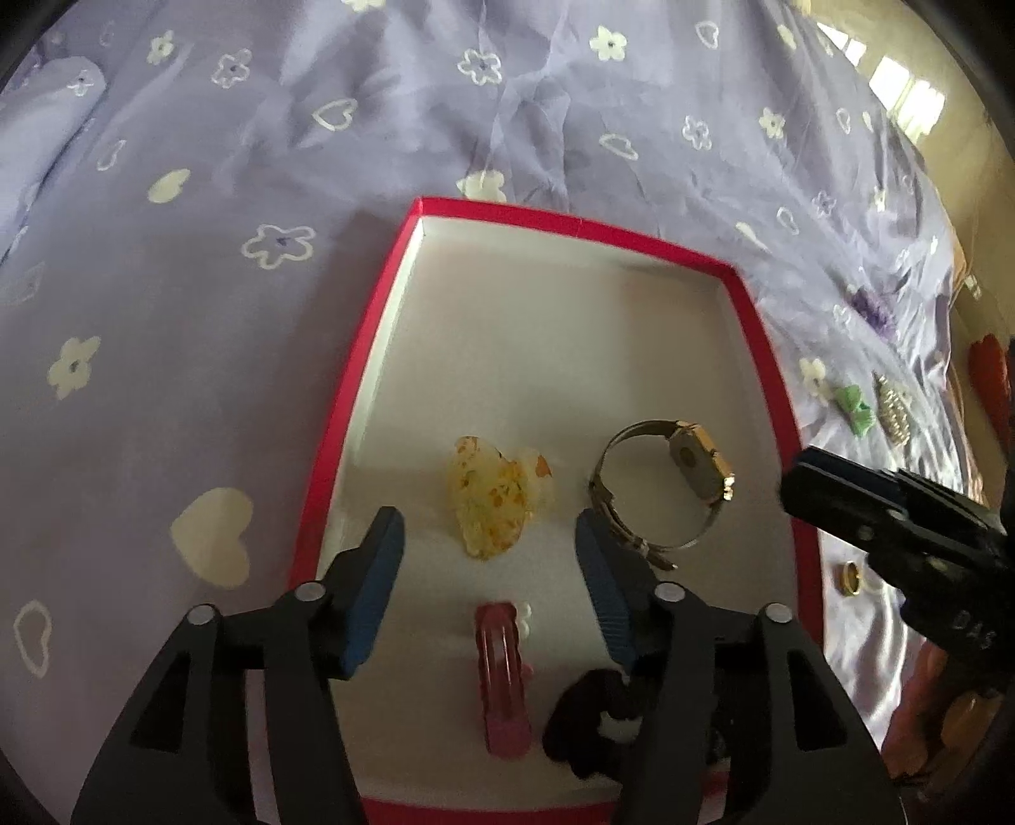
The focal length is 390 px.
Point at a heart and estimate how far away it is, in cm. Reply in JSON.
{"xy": [492, 495], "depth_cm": 12.8}
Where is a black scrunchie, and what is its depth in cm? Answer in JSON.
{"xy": [597, 718], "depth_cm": 10.0}
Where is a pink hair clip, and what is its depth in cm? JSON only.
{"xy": [505, 679], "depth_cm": 10.9}
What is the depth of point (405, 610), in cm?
12.7
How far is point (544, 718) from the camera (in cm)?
11.0
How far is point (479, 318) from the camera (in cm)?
19.3
